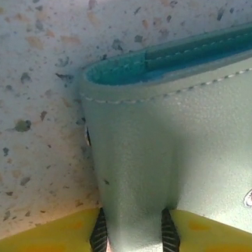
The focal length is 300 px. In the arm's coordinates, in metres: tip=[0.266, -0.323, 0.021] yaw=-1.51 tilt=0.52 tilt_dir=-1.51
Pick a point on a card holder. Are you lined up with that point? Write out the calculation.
Card holder: pixel (209, 122)
Going straight down, the gripper lands at: (135, 224)
Gap right in the image ≈ 0.015 m
Gap up in the image ≈ 0.036 m
Image right, in the arm's axes = (cos(yaw), sin(yaw)) = (cos(-1.51), sin(-1.51)) = (0.061, -0.998)
Image up, in the arm's axes = (-sin(yaw), cos(yaw)) = (0.998, 0.061)
Move = gap right * image right + gap up * image up = 0.015 * (0.061, -0.998) + 0.036 * (0.998, 0.061) = (0.037, -0.013) m
New position = tip + move = (0.266, -0.323) + (0.037, -0.013) = (0.303, -0.336) m
Distance to move = sqrt(0.037^2 + (-0.013)^2) = 0.039 m
Lined up (within 0.02 m)? 0.039 >= 0.02, so no
